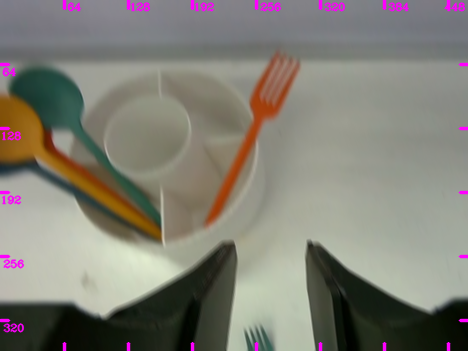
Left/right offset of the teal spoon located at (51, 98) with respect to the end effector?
Left by 15.1 cm.

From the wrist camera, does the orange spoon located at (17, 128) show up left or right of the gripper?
Left.

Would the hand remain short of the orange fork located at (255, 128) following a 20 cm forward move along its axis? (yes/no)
No.

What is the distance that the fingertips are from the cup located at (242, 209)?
10.9 cm.

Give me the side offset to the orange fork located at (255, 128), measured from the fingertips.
Left by 1.1 cm.

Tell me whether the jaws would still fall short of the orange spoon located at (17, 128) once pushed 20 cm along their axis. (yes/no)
No.

